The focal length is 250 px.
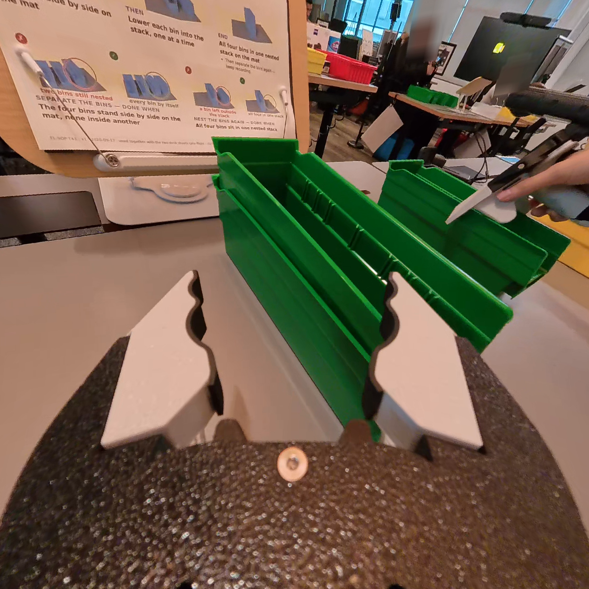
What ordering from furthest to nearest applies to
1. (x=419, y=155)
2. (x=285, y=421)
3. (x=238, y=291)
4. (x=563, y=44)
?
(x=563, y=44), (x=419, y=155), (x=238, y=291), (x=285, y=421)

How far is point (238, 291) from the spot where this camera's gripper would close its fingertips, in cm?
16.6

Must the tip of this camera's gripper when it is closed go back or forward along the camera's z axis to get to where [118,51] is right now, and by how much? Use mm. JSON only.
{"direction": "forward", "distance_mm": 83}

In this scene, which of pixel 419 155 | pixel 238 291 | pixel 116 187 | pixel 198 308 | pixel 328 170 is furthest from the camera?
pixel 419 155

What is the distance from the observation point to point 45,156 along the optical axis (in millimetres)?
231

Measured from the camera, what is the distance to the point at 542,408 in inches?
10.83

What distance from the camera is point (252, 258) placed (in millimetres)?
260

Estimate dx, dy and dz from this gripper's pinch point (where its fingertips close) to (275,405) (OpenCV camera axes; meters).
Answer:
(-0.017, 0.114, 0.068)

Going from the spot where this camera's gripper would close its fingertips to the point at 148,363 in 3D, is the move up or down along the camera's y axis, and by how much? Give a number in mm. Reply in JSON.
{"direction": "down", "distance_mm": 36}

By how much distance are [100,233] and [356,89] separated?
213.7cm

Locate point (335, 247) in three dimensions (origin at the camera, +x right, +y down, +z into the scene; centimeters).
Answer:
(4.6, -5.2, 27.6)

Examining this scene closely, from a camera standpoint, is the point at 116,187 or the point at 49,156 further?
the point at 116,187

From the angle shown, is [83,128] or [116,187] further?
[116,187]

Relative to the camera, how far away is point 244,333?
266 mm

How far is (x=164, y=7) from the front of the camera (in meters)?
0.244

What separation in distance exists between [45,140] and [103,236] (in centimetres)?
12.0

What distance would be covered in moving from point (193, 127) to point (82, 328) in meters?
0.243

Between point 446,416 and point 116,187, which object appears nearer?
point 446,416

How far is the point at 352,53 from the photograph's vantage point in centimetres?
454.0

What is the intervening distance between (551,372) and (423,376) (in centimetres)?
38.4

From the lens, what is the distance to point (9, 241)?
292 mm

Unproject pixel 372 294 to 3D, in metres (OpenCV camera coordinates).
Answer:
(0.079, 0.000, 0.248)

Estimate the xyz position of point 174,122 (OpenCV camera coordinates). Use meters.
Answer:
(-0.132, -0.190, 0.272)

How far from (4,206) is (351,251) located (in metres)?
0.445

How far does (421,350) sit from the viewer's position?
8.2 cm

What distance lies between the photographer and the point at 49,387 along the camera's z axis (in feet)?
0.642

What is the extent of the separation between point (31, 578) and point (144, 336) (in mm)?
57
